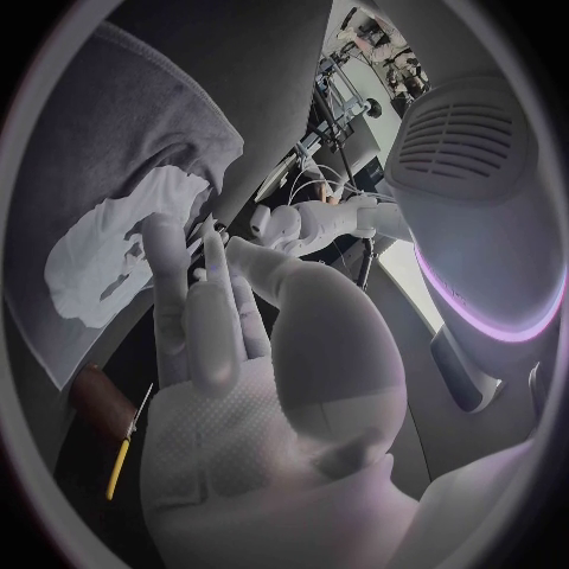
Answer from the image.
distance camera to the spot at <208, 115>: 5 inches.
the spot at <414, 305> vs the spot at <388, 300> nearer: The spot at <414, 305>.
camera depth of the spot at <241, 139>: 8 inches.
lens-to-spot at <280, 142> distance: 15 inches.
shallower of the spot at <304, 114> and the spot at <305, 159>: The spot at <304, 114>.
